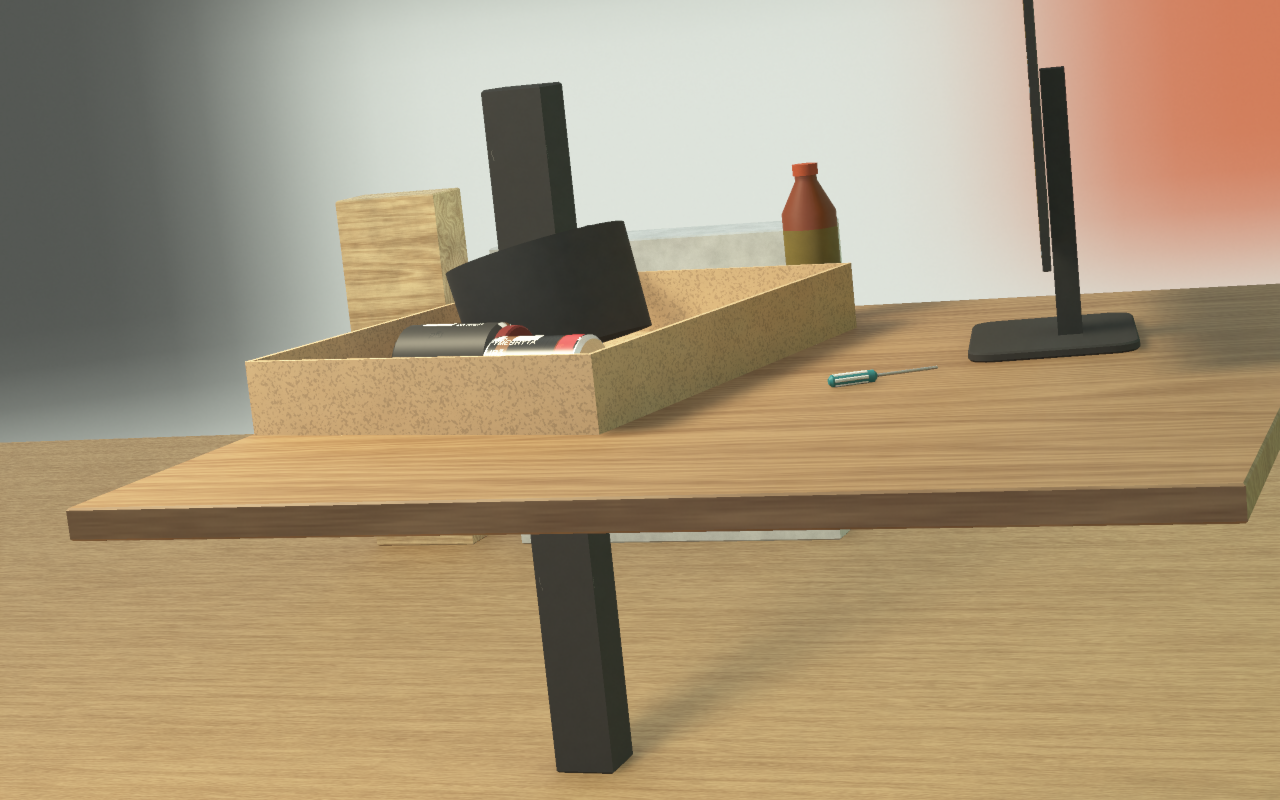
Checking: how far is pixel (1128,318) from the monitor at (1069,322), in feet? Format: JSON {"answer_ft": 0.3}
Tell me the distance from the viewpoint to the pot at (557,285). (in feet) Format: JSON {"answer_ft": 7.7}
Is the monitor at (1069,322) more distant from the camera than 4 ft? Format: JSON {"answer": true}
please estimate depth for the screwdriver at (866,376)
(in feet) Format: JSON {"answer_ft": 7.2}
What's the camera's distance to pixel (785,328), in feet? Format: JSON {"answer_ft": 8.0}
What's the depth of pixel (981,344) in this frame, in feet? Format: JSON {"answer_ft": 7.6}
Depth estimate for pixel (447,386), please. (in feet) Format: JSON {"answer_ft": 7.1}
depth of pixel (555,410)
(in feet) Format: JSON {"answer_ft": 6.9}
